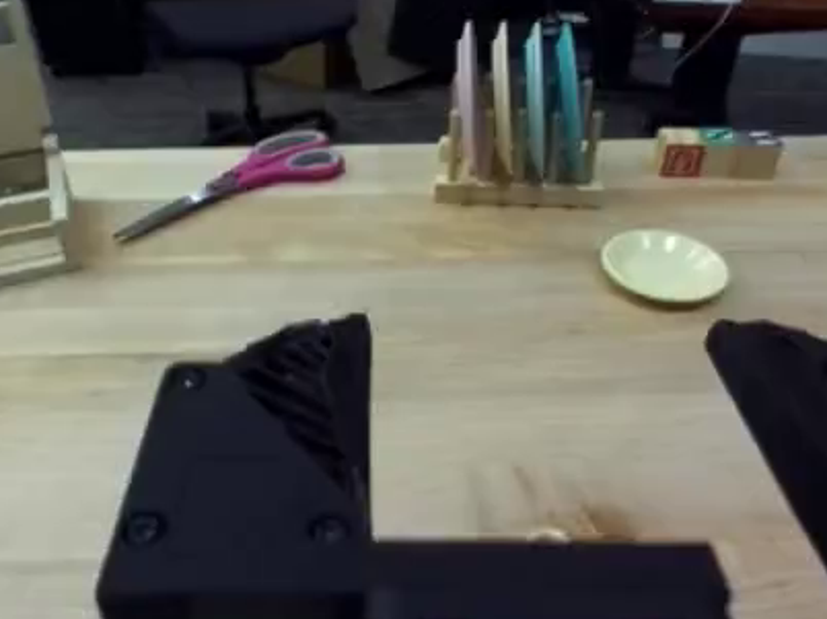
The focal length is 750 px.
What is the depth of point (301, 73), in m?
2.964
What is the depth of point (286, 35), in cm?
191.2
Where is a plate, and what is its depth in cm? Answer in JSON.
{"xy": [659, 264], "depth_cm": 50.5}
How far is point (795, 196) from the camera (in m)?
0.583
